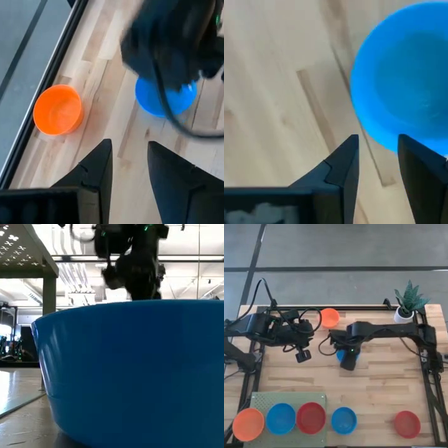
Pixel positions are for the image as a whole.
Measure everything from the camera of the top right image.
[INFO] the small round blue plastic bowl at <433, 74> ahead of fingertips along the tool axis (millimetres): 100
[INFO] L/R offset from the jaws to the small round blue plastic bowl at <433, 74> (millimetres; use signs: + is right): 57
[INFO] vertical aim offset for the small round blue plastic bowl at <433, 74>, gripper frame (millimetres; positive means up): 20
